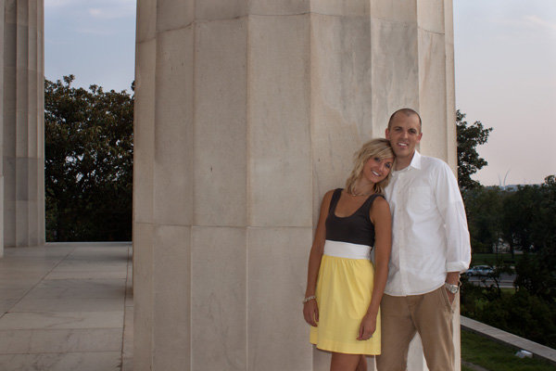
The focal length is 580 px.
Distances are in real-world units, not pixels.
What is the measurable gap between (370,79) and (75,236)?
117 ft

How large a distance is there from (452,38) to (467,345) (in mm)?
7165

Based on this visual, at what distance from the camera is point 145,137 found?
5340 millimetres

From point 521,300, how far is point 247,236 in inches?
1001

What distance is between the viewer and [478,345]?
1072 centimetres

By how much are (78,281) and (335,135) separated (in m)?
9.69

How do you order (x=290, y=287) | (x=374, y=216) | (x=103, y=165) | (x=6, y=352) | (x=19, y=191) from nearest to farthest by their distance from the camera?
(x=374, y=216) < (x=290, y=287) < (x=6, y=352) < (x=19, y=191) < (x=103, y=165)

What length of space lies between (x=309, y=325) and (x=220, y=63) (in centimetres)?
216

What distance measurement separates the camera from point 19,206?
21359 millimetres

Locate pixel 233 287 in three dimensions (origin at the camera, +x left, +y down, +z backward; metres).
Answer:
(0.35, 0.80, -4.53)

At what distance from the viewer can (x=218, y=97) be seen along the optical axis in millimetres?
4582

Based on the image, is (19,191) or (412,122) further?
(19,191)

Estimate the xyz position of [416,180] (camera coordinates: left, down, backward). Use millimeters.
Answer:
(-906, -33, -3777)

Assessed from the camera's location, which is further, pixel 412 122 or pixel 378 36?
pixel 378 36

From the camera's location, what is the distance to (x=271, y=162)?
4477 millimetres

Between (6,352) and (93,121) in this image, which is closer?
(6,352)

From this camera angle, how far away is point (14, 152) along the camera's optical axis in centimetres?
2145

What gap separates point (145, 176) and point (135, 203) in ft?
1.02

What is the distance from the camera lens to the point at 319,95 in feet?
14.7

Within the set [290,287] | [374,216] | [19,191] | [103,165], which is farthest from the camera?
[103,165]

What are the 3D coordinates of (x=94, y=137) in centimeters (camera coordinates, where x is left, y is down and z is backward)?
(1077, -279, -3381)

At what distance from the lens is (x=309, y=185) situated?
14.6 feet

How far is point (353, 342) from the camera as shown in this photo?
377 centimetres
